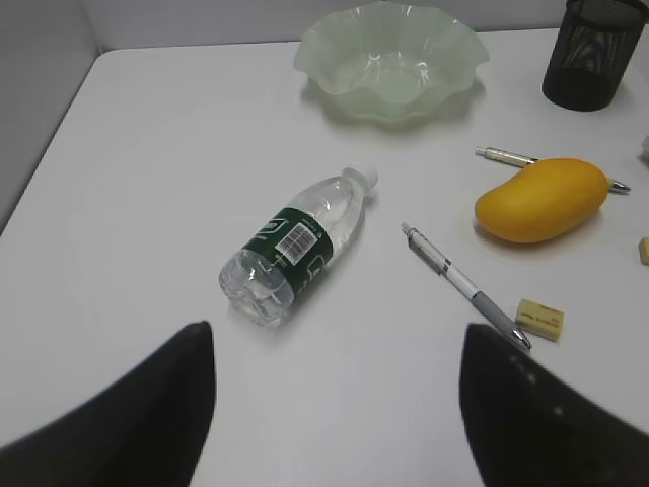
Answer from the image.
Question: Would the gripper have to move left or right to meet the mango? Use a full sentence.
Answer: In the photo, the mango is found to the right of the gripper.

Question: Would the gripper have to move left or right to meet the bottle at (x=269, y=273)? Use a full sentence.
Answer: In the photo, the bottle is found to the left of the gripper.

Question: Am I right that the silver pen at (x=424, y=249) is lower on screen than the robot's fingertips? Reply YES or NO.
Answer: NO.

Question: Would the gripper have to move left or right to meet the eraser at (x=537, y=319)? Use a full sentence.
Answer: In the photo, the eraser at (x=537, y=319) is found to the right of the gripper.

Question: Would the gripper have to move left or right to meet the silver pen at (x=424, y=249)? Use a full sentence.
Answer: In the photo, the silver pen at (x=424, y=249) is found to the right of the gripper.

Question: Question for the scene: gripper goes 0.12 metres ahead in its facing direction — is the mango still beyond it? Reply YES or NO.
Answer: YES

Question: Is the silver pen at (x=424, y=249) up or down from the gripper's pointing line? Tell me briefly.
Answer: It's down in the gripper's frame.

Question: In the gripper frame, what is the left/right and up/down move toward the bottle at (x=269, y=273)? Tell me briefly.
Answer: Go 0.04 metres left and 0.09 metres down.

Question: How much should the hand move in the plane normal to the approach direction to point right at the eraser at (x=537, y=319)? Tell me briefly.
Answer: You'd move 0.16 metres right and 0.13 metres down.

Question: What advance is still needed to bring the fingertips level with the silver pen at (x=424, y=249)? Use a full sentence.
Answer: The forward offset of the silver pen at (x=424, y=249) from the gripper's fingertips along the gripper's axis is 0.30 metres.

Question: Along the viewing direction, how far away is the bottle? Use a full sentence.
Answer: The camera's distance to the bottle comes out to 0.36 metres.

